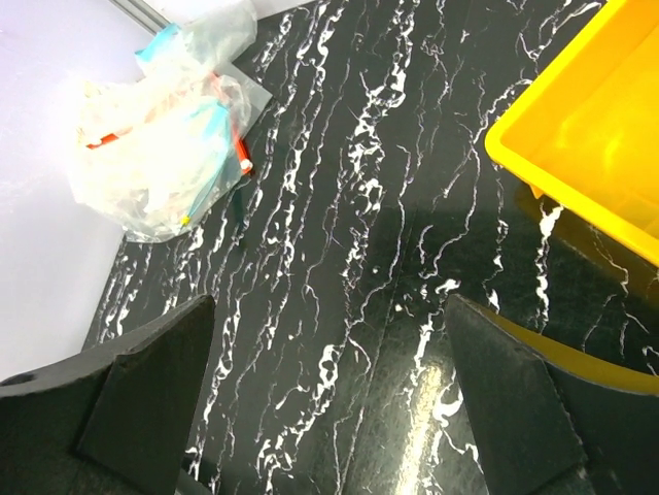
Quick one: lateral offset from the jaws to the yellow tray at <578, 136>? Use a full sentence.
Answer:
Taken left-right from the claw, the yellow tray at <578, 136> is located 21.4 cm to the right.
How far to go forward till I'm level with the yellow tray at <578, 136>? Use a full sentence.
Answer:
The forward distance from the fingertips along the gripper's pointing direction to the yellow tray at <578, 136> is 21.6 cm.
